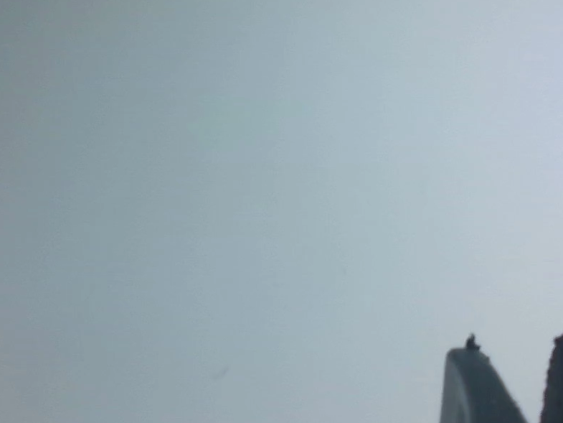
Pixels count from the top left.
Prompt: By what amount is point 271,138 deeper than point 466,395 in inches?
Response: 23.6 inches.

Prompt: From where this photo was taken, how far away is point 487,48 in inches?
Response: 28.3 inches.

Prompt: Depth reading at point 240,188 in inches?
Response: 27.0 inches.

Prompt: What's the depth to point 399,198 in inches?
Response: 27.6 inches.

